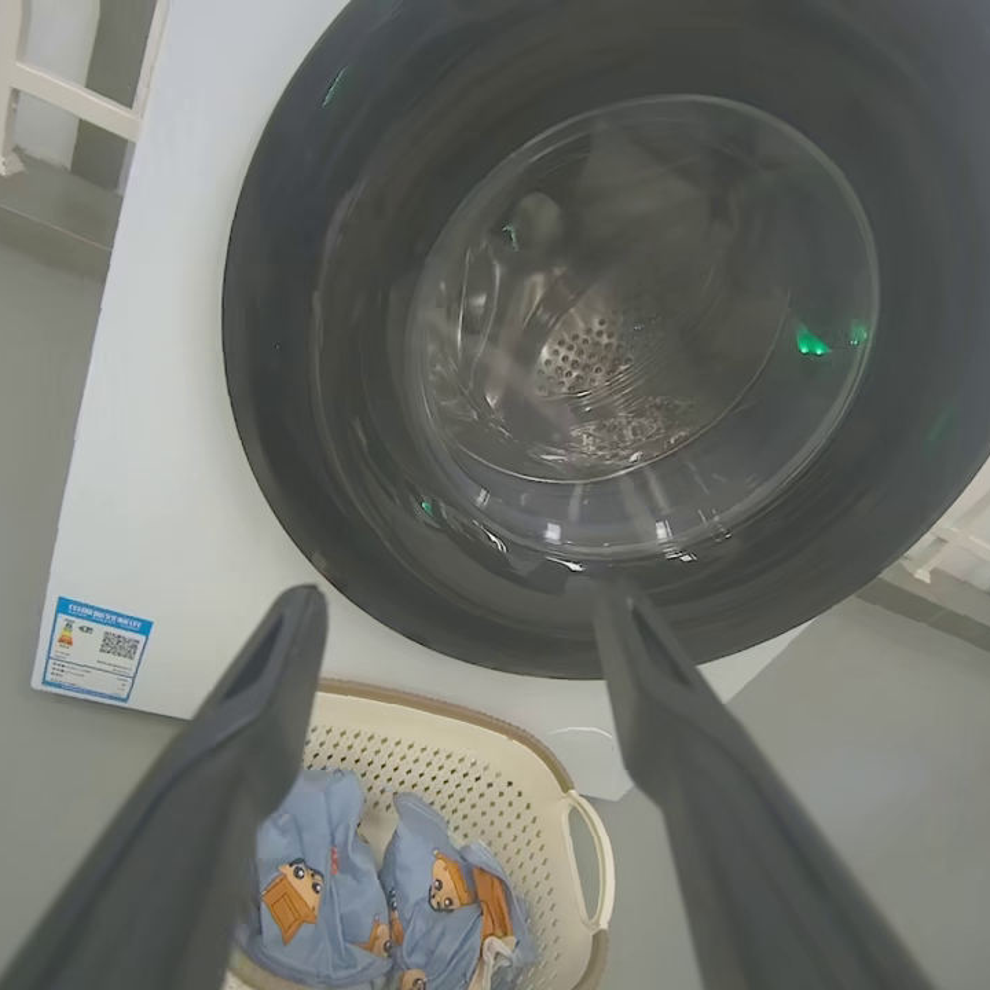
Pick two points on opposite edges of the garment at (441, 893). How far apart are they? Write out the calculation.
Real size ≈ 9.3 cm
Endpoints: (388, 900), (507, 885)
Apparent size = √((507 − 388)² + (900 − 885)²) = 120 px
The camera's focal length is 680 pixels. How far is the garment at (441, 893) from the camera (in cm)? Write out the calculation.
Distance = focal length × real size / apparent size = 680 × 9.3 / 120 = 52.7 cm
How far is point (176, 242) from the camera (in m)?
0.35
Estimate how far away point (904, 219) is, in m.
0.37
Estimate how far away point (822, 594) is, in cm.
49.7
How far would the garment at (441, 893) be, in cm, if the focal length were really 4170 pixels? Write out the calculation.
Distance = focal length × real size / apparent size = 4170 × 9.3 / 120 = 323.2 cm
